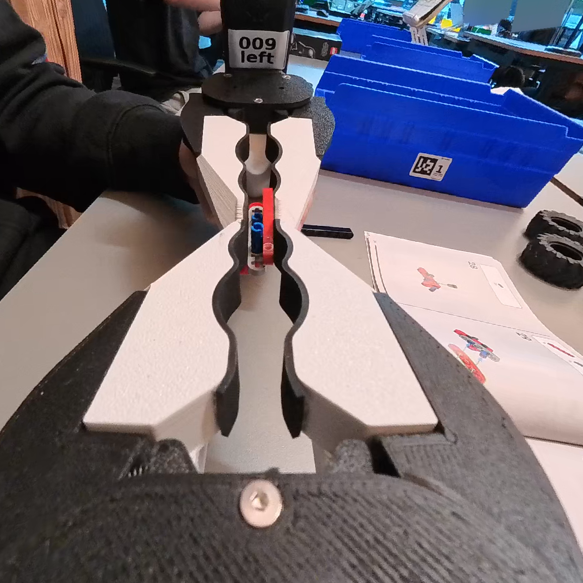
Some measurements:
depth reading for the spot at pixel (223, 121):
19.4 cm
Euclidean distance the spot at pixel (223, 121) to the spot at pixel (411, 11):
140.7 cm
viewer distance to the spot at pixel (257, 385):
20.4 cm
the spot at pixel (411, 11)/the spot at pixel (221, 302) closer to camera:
the spot at pixel (221, 302)
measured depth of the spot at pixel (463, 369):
8.0 cm
